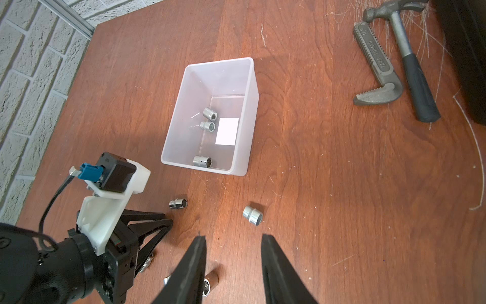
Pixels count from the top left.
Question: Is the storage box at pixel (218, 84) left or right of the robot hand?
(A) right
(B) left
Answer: B

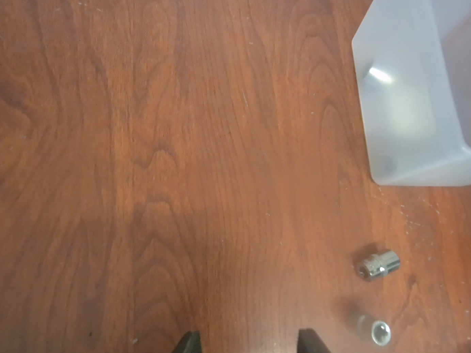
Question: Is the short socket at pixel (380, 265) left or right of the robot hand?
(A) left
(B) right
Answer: B

